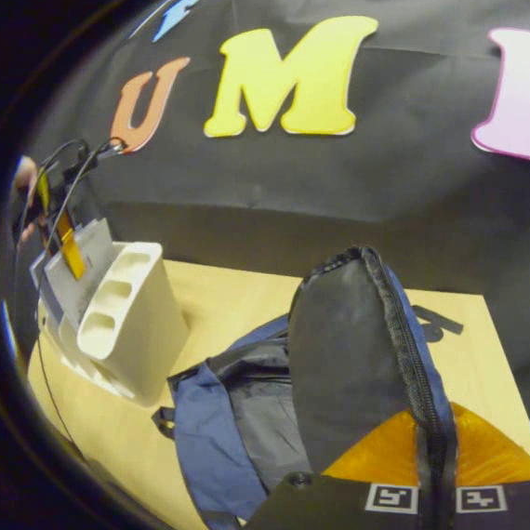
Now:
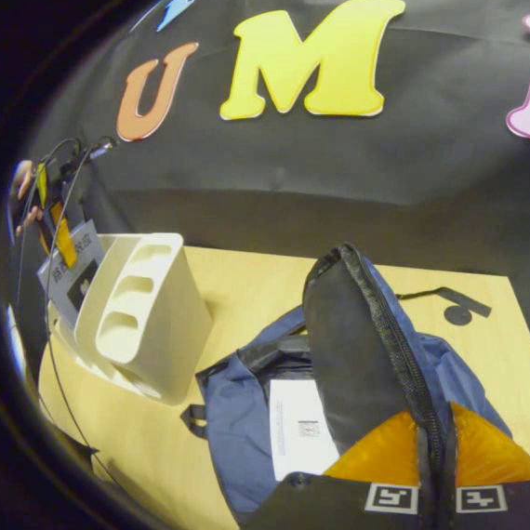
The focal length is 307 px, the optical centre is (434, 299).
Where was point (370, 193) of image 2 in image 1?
[342, 211]
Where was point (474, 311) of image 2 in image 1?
[446, 329]
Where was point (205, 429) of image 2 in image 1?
[173, 430]
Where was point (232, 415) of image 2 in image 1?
[199, 418]
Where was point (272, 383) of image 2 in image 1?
[238, 390]
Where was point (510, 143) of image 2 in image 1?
[476, 158]
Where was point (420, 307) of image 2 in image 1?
hidden
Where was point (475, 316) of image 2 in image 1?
[447, 333]
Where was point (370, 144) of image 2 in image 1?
[342, 162]
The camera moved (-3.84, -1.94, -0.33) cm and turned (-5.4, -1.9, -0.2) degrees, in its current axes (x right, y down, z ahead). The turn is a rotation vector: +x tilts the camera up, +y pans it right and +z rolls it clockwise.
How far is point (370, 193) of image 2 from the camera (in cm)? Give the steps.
In image 1: (342, 211)
Lens distortion: too large to triangulate
Depth by eye ≈ 55.1 cm
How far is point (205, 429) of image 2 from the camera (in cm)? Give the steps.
In image 1: (173, 430)
Lens distortion: too large to triangulate
Depth by eye ≈ 29.2 cm
